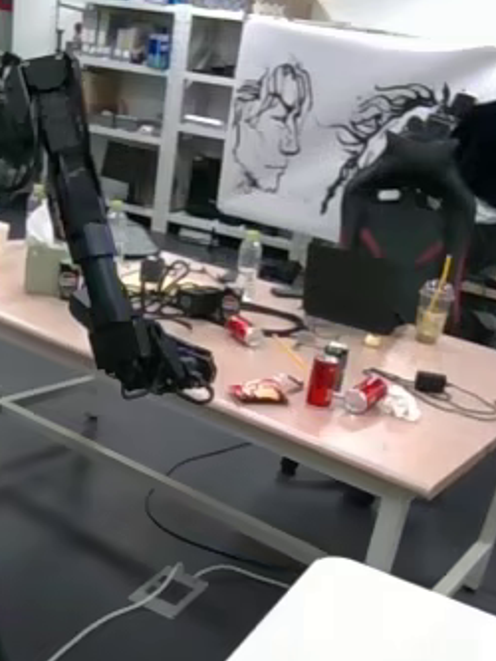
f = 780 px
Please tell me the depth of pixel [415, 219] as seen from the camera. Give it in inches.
122.3 inches
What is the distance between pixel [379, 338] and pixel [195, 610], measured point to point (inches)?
35.8 inches
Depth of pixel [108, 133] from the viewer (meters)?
7.079 meters
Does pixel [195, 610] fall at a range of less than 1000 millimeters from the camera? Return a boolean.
false
